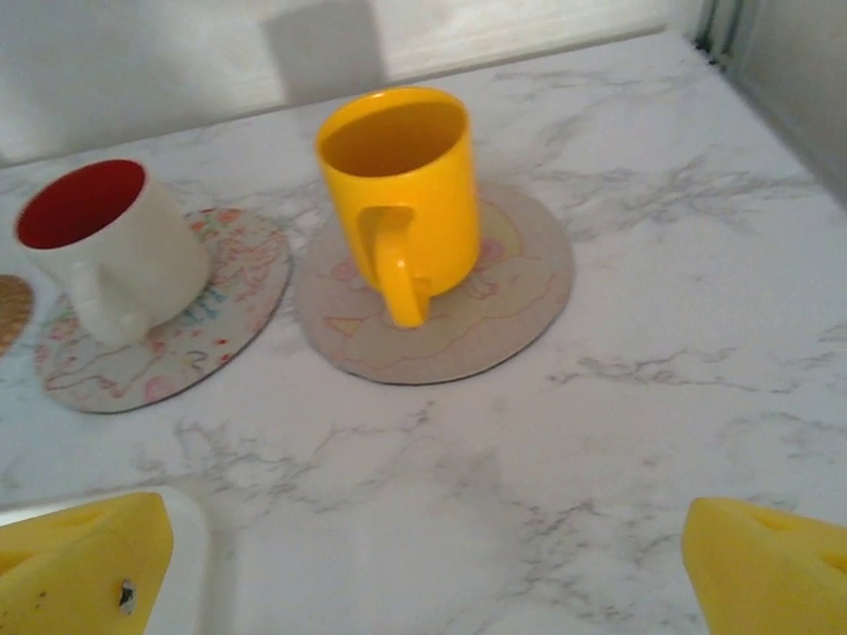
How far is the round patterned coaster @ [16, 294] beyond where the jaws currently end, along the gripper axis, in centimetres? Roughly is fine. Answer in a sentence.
For the fingertips to be even with the round patterned coaster @ [16, 294], the arm must advance 29 centimetres.
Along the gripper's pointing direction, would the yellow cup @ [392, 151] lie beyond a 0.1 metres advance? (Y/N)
Y
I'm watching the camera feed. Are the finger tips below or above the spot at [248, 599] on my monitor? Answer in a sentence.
The finger tips appear above the spot at [248, 599] in the camera image.
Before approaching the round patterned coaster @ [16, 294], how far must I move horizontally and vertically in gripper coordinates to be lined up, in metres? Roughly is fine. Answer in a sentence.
In the tool frame, pointing the fingers straight at the round patterned coaster @ [16, 294] calls for a shift of 0.31 metres to the left and 0.07 metres down.
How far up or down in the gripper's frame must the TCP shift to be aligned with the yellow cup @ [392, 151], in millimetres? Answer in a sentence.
The gripper's vertical error to the yellow cup @ [392, 151], expressed in its own frame, is 35 millimetres up.
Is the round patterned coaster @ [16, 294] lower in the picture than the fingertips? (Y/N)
N.
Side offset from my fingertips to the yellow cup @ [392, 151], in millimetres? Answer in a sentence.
Measured sideways from the fingers, the position of the yellow cup @ [392, 151] is 22 millimetres to the left.
